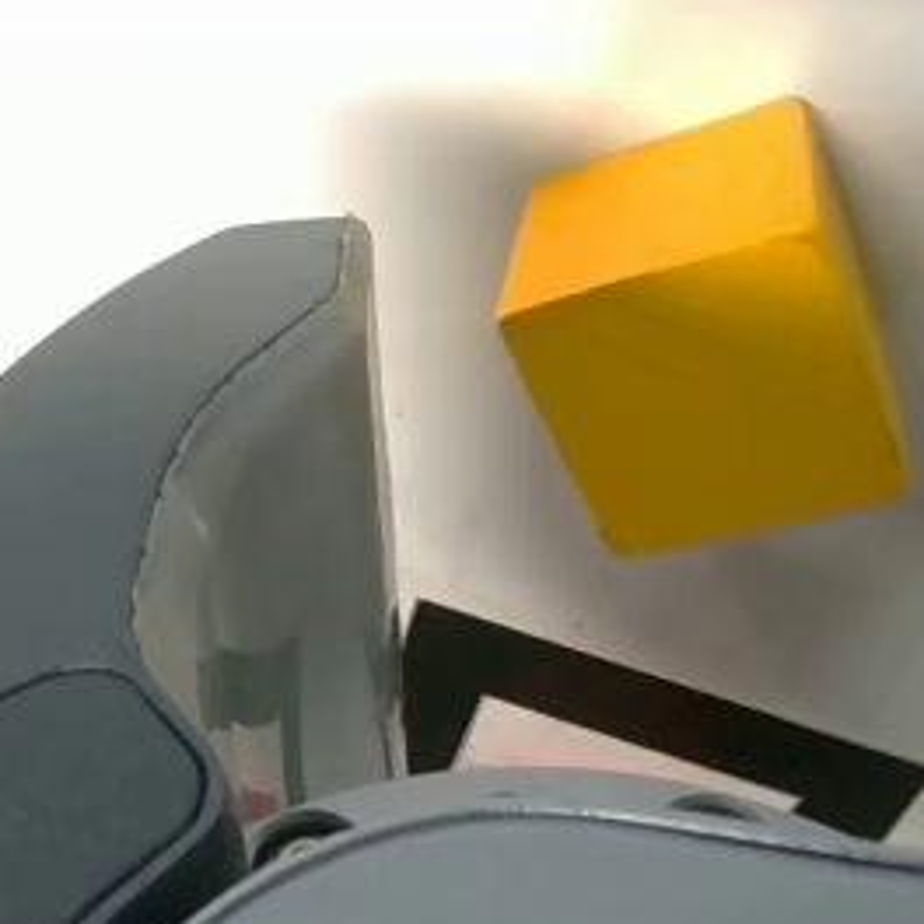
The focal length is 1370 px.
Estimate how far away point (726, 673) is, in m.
0.242
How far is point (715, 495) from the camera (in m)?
0.173
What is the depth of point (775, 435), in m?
0.167
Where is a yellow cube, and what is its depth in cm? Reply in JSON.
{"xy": [687, 323], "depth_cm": 16.2}
